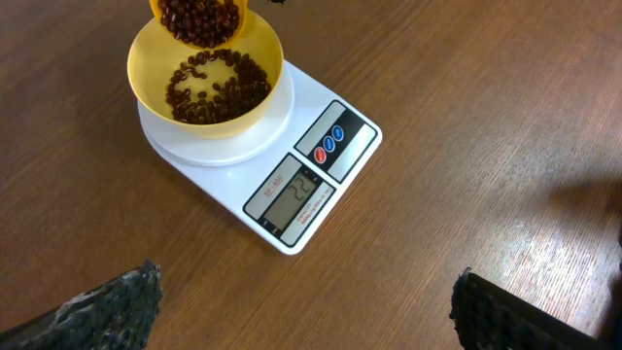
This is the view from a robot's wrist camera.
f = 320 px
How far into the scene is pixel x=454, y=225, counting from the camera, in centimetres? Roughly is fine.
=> 30 centimetres
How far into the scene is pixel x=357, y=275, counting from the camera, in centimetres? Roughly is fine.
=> 28 centimetres
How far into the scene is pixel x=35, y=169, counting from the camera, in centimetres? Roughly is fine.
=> 30 centimetres
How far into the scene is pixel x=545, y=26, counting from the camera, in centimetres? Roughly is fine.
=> 39 centimetres
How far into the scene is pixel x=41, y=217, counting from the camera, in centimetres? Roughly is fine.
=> 28 centimetres
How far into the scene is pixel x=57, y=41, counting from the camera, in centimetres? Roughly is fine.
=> 35 centimetres
